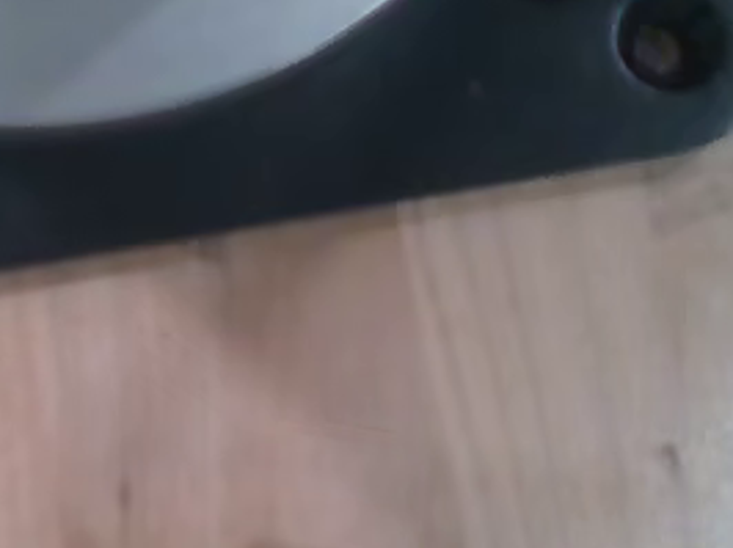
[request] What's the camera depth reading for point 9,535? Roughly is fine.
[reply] 0.18 meters
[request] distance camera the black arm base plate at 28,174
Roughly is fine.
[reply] 0.16 meters
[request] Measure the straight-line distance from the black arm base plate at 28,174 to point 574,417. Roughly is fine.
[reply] 0.07 meters
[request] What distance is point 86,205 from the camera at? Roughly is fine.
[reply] 0.16 meters
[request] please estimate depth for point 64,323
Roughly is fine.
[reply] 0.18 meters
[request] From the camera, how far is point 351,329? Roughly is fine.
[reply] 0.18 meters
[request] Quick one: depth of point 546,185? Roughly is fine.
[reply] 0.19 meters
